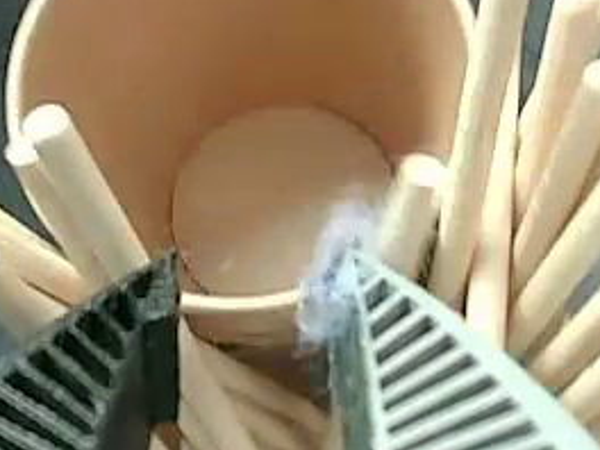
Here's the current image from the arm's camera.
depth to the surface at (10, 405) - 10.5 cm
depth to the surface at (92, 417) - 10.6 cm
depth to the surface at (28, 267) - 15.2 cm
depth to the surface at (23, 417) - 10.4 cm
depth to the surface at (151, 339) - 12.4 cm
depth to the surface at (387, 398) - 10.7 cm
